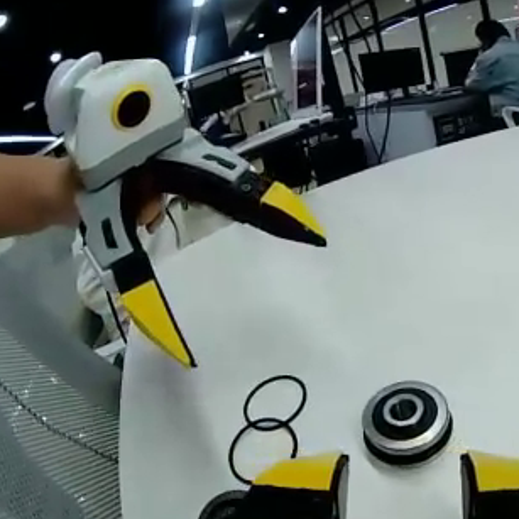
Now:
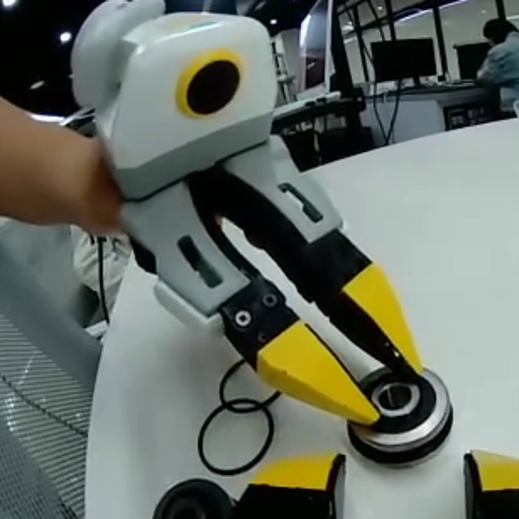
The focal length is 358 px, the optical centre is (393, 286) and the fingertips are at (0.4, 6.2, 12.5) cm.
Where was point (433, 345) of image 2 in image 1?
[432, 361]
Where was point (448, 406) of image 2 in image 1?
[448, 415]
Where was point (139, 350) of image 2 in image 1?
[162, 373]
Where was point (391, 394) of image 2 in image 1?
[399, 407]
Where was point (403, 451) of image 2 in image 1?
[408, 454]
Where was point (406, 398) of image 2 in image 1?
[412, 410]
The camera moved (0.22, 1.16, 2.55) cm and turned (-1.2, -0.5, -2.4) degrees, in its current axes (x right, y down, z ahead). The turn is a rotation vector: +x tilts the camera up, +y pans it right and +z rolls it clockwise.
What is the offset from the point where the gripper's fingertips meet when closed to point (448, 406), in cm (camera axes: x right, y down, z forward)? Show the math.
Same point in image 1: (448, 415)
Lens distortion: small
Corrected for the turn = (448, 415) rotated by (1.2, 0.5, 2.4) degrees = (446, 409)
Shift in y = 409 - 406 = 3 px, too small to triangulate
Estimated depth: about 13.1 cm
Right of the camera: about 2.1 cm
Down from the camera: about 4.6 cm
From the fingertips = (right, down, depth) - fingertips = (2.1, 4.6, 13.1) - (0.4, 6.2, 12.5) = (1.7, -1.6, 0.6) cm
Between the fingers? maybe
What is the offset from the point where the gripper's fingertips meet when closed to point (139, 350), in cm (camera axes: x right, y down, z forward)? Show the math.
Same point in image 1: (162, 373)
Lens distortion: too large to triangulate
Estimated depth: about 22.0 cm
Right of the camera: about -19.4 cm
Down from the camera: about 4.9 cm
From the fingertips = (right, down, depth) - fingertips = (-19.4, 4.9, 22.0) - (0.4, 6.2, 12.5) = (-19.8, -1.3, 9.5) cm
Between the fingers? no
